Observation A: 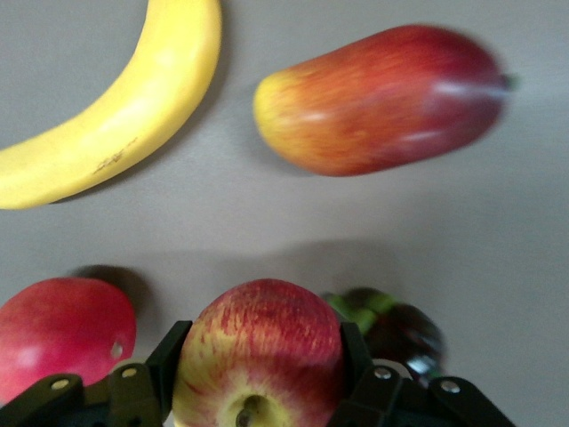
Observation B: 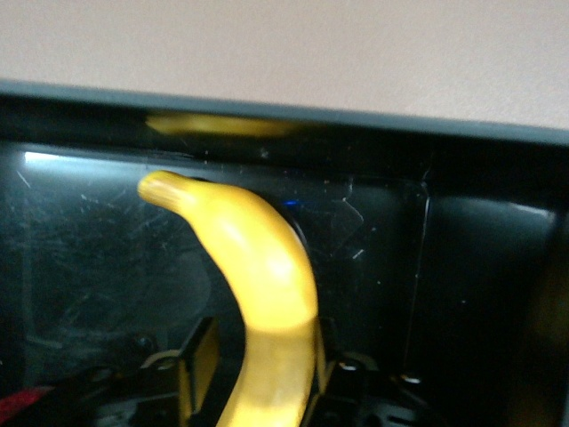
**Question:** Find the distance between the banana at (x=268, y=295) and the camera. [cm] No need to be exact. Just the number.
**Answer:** 15

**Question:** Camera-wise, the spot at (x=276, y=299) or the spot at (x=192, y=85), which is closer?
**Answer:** spot at (x=276, y=299)

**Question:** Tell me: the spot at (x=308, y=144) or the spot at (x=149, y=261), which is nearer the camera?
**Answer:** spot at (x=308, y=144)

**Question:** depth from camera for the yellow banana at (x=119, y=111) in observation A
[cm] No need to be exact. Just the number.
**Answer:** 17

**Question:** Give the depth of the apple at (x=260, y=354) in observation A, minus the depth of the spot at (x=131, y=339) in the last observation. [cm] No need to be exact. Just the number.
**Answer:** -8

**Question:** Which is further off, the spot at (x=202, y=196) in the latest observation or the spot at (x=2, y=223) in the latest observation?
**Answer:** spot at (x=2, y=223) in the latest observation

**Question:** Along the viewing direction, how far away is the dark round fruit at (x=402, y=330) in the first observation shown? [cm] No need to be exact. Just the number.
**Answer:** 19

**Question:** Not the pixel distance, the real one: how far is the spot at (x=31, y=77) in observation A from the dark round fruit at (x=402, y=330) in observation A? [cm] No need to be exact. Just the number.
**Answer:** 27

